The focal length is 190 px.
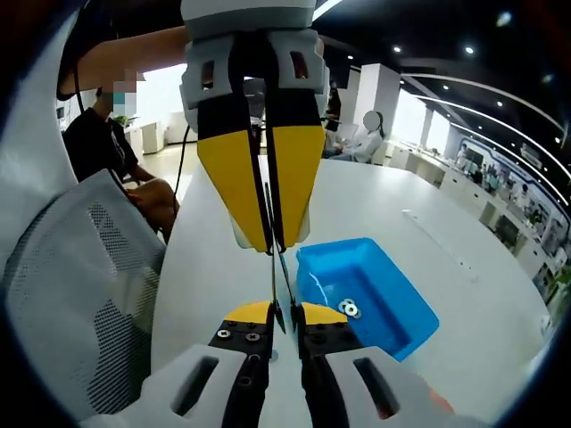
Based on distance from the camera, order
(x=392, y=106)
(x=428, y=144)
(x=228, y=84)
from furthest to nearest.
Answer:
(x=428, y=144) > (x=392, y=106) > (x=228, y=84)

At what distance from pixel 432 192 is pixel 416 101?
4773 mm

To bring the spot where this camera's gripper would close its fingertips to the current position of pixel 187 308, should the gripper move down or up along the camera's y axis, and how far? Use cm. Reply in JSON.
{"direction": "down", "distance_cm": 4.5}

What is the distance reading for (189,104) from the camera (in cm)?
6.5

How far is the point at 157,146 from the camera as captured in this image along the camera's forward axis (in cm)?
296.2

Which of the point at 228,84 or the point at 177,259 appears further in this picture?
the point at 177,259

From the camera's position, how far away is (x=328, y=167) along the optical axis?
2.371 feet

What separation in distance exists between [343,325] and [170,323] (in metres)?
0.192

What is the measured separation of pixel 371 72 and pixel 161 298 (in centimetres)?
471.4

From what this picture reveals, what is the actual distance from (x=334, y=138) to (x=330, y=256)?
2472 millimetres

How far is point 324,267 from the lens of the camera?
0.251m

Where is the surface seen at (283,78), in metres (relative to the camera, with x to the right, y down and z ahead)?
(-0.002, -0.064, 0.070)

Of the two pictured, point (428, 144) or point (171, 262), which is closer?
point (171, 262)

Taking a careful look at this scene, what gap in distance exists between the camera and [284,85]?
2.74 inches

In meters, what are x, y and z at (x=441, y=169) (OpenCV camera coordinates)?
(2.458, -0.776, 2.215)

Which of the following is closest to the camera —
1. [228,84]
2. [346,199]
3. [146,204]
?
[228,84]

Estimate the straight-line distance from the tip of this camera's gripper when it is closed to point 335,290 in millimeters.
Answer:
129

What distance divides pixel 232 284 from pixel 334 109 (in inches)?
78.23

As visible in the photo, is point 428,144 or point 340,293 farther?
point 428,144

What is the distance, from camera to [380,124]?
5.811ft

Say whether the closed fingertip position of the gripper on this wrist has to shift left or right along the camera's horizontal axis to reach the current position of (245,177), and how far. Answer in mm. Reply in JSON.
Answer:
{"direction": "left", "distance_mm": 19}

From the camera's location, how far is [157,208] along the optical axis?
66.9cm

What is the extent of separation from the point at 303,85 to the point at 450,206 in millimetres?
926

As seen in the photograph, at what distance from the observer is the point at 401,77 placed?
2993 mm

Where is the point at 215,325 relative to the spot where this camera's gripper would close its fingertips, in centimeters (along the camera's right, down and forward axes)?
(-8.4, 5.7, 4.7)

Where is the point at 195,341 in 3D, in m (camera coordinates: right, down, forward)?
(-0.097, 0.131, 0.150)

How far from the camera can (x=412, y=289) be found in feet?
0.594
